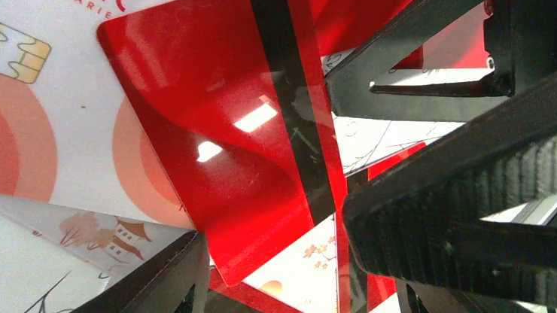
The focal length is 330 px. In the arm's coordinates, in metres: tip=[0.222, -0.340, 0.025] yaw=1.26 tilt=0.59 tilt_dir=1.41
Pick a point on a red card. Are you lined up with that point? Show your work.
Red card: pixel (214, 53)
Where the gripper would land: (271, 217)
Gap right in the image ≈ -0.015 m
Gap up in the image ≈ 0.055 m
Image right, in the arm's axes = (cos(yaw), sin(yaw)) = (cos(1.26), sin(1.26)) = (0.306, 0.952)
Image up, in the arm's axes = (-sin(yaw), cos(yaw)) = (-0.952, 0.306)
Move = gap right × image right + gap up × image up = -0.015 × (0.306, 0.952) + 0.055 × (-0.952, 0.306) = (-0.057, 0.003) m
Target = tip + move = (0.222, -0.340) + (-0.057, 0.003) = (0.165, -0.337) m
Length of the move = √((-0.057)² + 0.003²) = 0.057 m
Lined up (within 0.02 m)? 0.057 ≥ 0.02, so no
